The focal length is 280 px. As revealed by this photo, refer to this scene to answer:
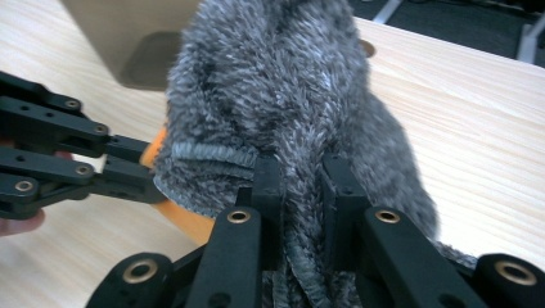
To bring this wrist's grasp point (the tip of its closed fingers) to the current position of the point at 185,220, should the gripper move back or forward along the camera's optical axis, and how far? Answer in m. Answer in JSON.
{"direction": "forward", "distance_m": 0.049}

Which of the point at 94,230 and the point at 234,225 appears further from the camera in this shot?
the point at 94,230

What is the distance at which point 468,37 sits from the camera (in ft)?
5.182

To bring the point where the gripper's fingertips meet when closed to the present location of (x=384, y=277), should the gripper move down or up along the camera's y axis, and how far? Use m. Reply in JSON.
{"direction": "down", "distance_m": 0.018}

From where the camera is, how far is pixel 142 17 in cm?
26.2

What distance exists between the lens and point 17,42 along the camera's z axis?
1.236ft

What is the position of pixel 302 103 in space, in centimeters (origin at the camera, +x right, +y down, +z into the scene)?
(1.0, -1.7, 9.2)

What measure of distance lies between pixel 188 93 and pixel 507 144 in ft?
1.124

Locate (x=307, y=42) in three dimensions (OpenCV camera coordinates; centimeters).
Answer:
(1.2, -3.7, 9.3)

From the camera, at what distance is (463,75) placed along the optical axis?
361 millimetres

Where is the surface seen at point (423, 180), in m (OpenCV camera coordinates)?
(0.144, 0.025, 0.264)

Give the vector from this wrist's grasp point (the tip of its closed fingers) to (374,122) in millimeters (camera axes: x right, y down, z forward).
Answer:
(37, -20, 12)

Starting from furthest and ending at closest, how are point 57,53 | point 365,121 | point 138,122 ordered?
point 57,53
point 138,122
point 365,121

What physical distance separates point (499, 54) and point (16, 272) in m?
2.012

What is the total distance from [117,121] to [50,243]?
0.132 metres

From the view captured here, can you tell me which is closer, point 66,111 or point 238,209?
point 238,209

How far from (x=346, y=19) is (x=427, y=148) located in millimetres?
235

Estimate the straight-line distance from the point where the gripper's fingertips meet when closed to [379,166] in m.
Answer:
0.036

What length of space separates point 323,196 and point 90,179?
117 millimetres

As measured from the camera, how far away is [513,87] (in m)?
0.350

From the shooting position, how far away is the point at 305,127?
0.091 meters

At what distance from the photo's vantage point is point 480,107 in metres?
0.327

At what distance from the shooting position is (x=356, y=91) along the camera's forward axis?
101 millimetres

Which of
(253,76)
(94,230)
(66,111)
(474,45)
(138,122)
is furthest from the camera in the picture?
(474,45)

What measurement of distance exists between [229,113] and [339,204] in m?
0.046

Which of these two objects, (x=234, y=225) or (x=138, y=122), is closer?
(x=234, y=225)

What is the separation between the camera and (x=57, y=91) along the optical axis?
0.322m
